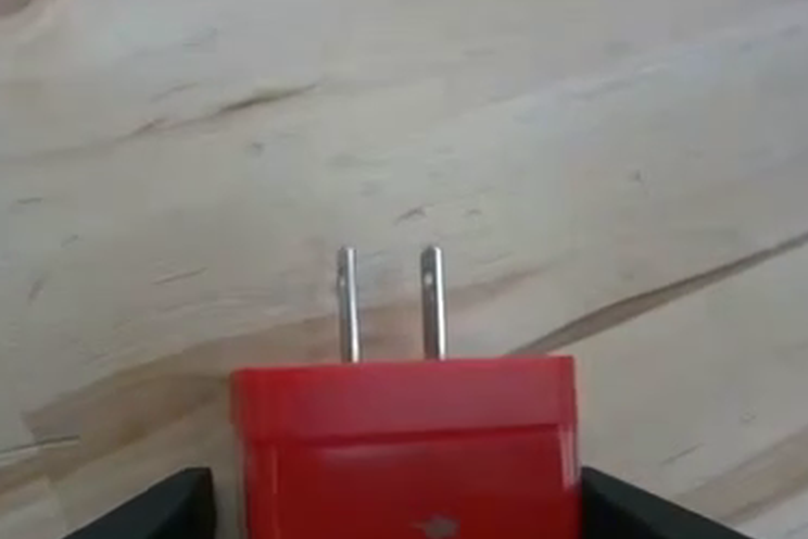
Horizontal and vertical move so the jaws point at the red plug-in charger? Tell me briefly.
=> That's 0.1 cm right and 1.5 cm up.
